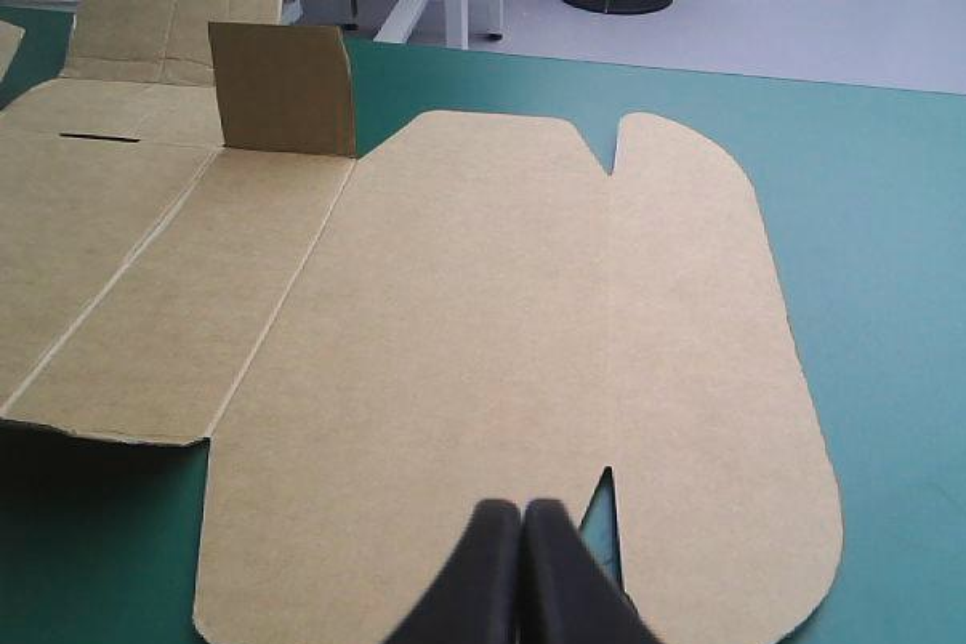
The gap between the jaw tips and the lid near (513,321) is about 306 mm.
